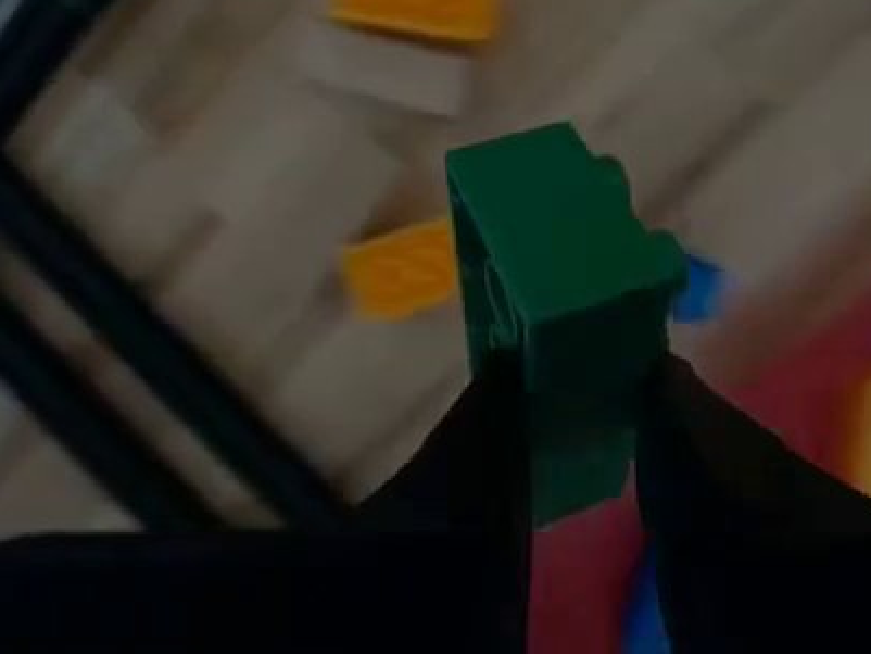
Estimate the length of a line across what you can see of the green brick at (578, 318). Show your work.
Physical span ≈ 6.1 cm
Edge pixels: (555, 125), (600, 501)
Span in the image = √((600 - 555)² + (501 - 125)²) = 379 px
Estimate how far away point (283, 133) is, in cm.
31.2
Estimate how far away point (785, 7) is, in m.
0.277
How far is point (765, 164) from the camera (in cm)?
28.5
